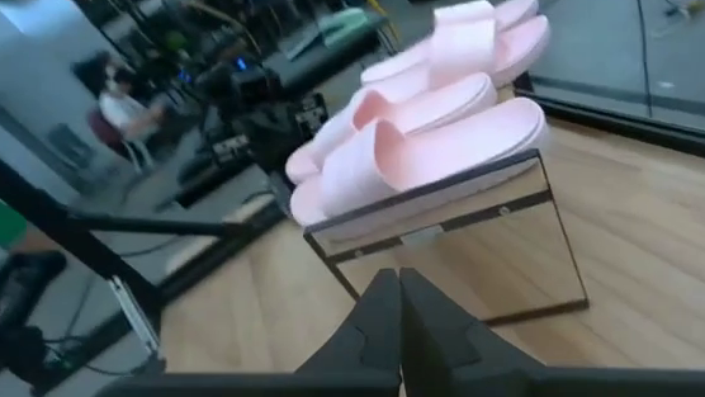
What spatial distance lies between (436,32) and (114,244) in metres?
0.64

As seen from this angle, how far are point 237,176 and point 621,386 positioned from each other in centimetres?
116.9

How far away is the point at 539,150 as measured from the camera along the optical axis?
0.31 m

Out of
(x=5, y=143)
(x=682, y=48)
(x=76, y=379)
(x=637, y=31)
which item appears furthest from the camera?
(x=5, y=143)

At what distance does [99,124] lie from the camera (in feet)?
16.18

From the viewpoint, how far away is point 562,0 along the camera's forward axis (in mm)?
3214

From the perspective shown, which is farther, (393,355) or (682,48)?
(682,48)

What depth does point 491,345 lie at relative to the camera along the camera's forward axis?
6.5 cm

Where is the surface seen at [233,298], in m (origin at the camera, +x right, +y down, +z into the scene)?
(-0.201, 0.171, 0.698)

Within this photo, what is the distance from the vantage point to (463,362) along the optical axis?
0.06 m

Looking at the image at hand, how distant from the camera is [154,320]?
30.47 inches

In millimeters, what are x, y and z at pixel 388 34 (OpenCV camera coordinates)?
(92, -411, 1045)

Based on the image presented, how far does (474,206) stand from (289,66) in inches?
36.75

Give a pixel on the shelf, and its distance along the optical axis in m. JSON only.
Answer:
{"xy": [465, 216], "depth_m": 0.328}

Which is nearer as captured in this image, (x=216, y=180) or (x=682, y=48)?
(x=216, y=180)

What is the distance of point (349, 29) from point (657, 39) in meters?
2.01

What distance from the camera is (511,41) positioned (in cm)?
46.0

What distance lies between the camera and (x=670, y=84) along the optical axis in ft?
6.11

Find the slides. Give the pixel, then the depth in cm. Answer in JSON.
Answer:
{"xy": [425, 123], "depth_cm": 41.4}
